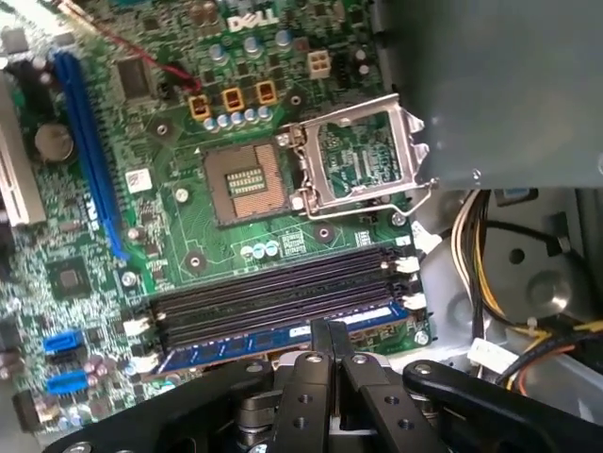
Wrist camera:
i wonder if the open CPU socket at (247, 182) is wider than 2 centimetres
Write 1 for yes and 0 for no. 1
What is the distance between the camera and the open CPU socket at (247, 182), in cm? 20.6 centimetres.
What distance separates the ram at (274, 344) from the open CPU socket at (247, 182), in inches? 3.5 inches.
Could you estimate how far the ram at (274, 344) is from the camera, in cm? 18.9 centimetres.
